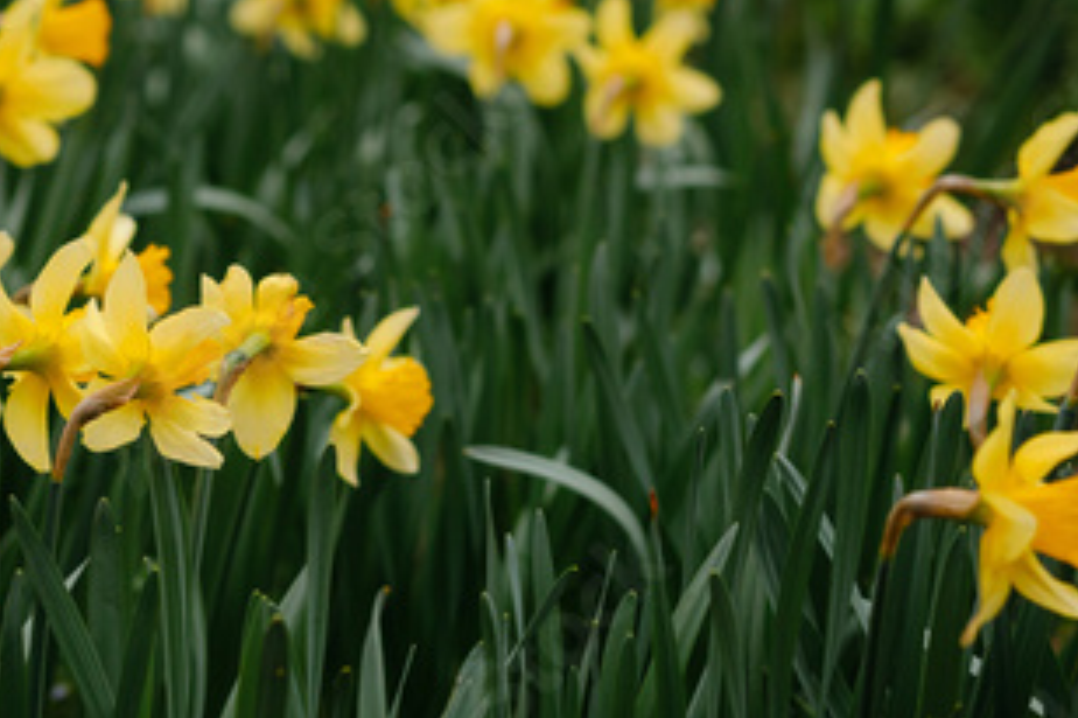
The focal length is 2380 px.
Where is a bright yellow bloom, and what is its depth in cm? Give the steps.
Position in the image: (1034, 523)
Edges: (967, 646), (1048, 432)
Span in the image = sqrt((1048 - 967)**2 + (646 - 432)**2) = 229 px
True span ~ 7.7 cm
Depth = focal length * true span / span in the image = 2380 * 7.7 / 229 = 80.0 cm
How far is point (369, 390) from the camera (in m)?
0.940
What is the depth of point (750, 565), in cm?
92.2
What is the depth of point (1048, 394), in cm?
92.0
